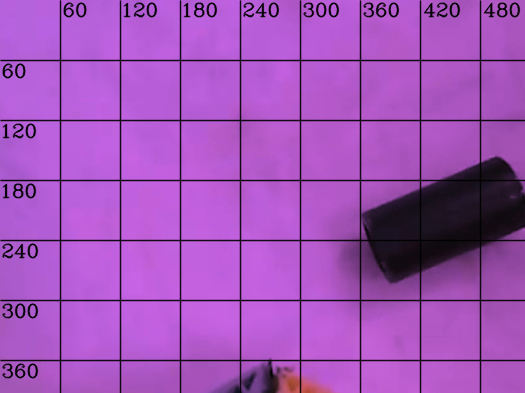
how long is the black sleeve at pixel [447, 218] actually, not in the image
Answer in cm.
roughly 3.6 centimeters

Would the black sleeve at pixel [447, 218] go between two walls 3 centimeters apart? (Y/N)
Y

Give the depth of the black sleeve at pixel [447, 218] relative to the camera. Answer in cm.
roughly 13.3 centimeters

